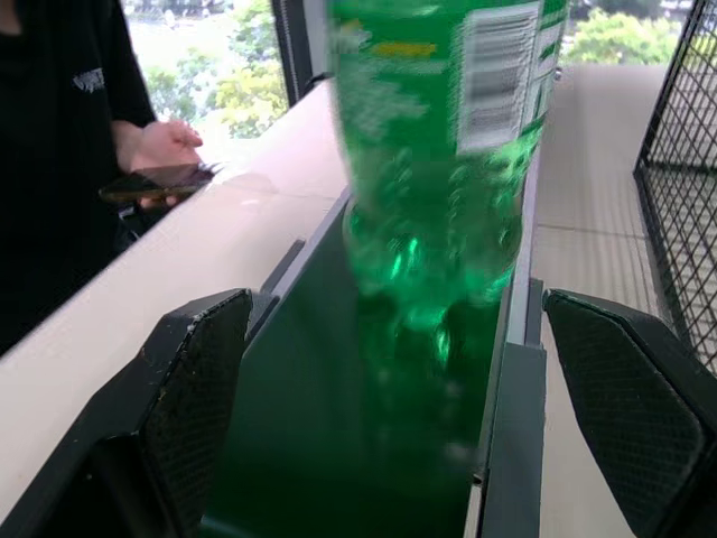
what depth is the spot at column 214, row 314 at
7.9 cm

Report the depth value at the spot at column 532, row 512.
10.8 cm

Is the spot at column 155, row 156 more remote from the camera than the spot at column 570, row 216? Answer yes or no.
yes

